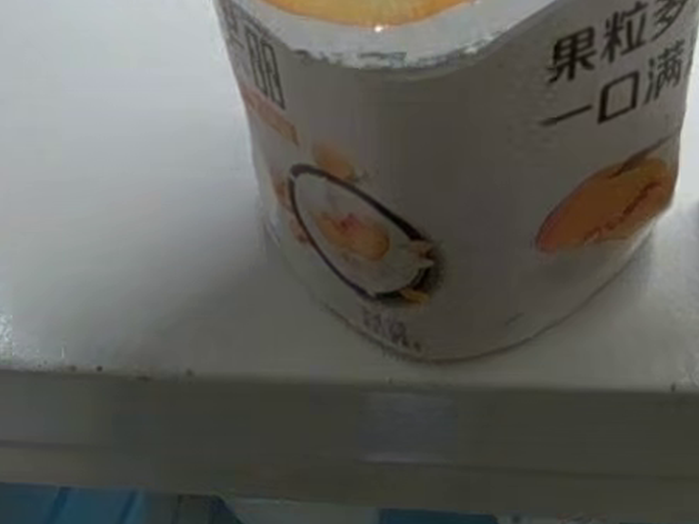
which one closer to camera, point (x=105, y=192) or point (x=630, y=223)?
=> point (x=630, y=223)
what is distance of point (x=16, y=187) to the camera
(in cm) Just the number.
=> 14.8
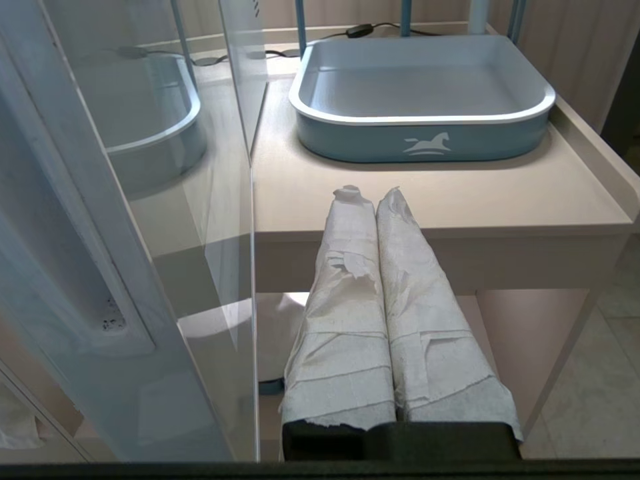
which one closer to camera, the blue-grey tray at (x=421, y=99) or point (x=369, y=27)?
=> blue-grey tray at (x=421, y=99)
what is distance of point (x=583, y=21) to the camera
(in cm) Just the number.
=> 93.7
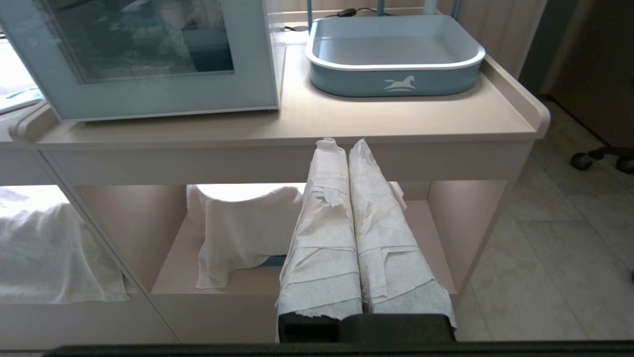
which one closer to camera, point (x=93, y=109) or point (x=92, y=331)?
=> point (x=93, y=109)
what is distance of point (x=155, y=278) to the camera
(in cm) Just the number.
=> 89.6
